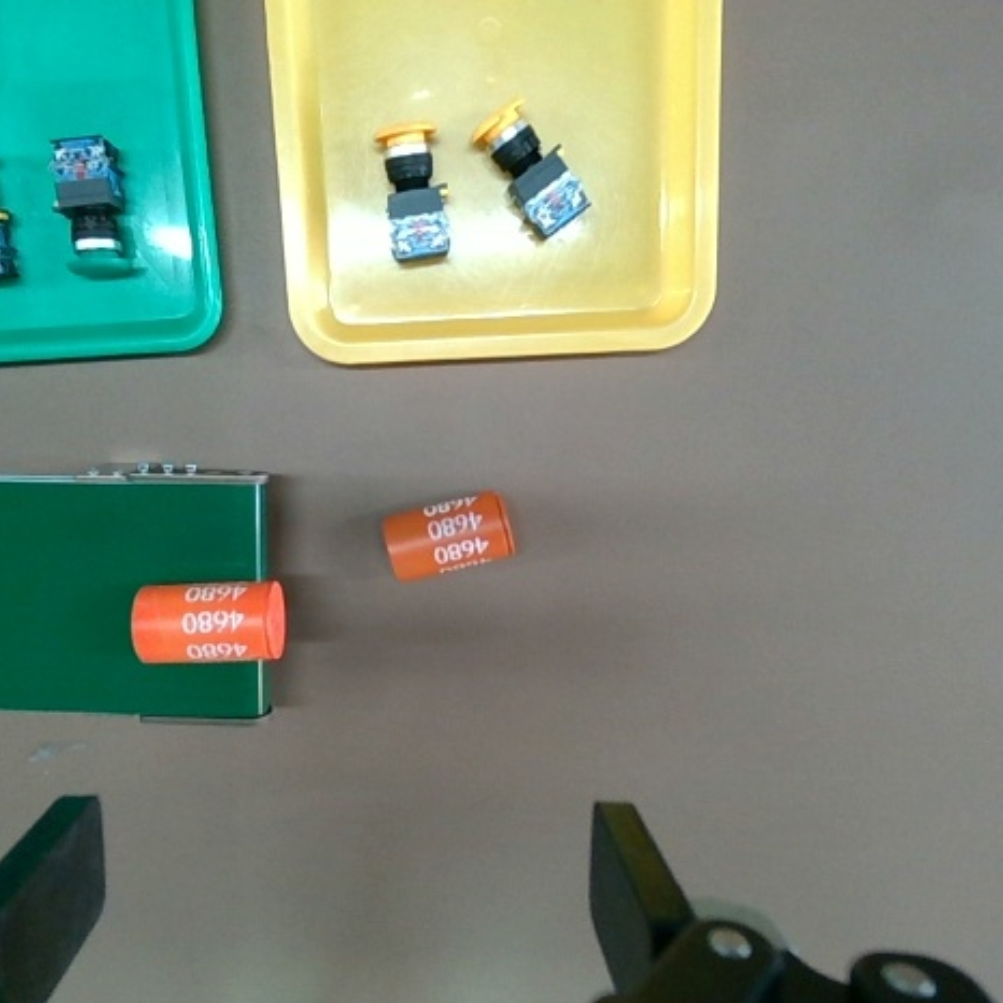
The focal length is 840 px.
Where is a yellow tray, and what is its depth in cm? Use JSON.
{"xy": [616, 76], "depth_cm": 51.0}
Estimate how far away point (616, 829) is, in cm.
13.5
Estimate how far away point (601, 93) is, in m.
0.512
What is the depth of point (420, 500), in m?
0.567
